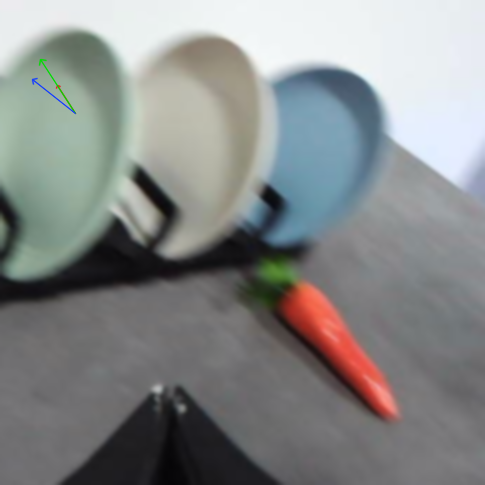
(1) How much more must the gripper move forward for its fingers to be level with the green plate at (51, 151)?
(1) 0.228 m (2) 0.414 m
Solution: 2
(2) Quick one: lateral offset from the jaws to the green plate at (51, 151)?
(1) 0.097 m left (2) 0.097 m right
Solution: 1
